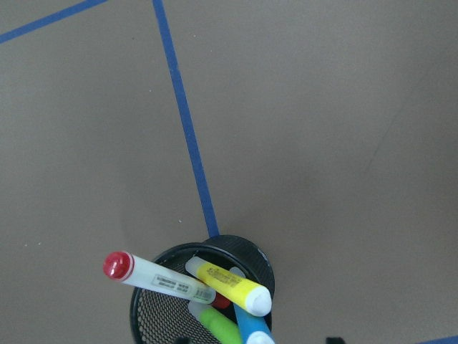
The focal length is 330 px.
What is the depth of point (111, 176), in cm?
32.8
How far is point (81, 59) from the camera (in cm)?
34.7
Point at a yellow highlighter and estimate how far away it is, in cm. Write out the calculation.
Location: (250, 295)
Edges: (223, 295), (236, 274)
Apparent size = √((236 - 223)² + (295 - 274)²) = 25 px
Physical size ≈ 1.4 cm
Distance from the camera = focal length × physical size / apparent size = 330 × 1.4 / 25 = 18.5 cm
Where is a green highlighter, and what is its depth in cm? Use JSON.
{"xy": [220, 326], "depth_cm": 21.6}
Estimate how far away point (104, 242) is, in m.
0.32
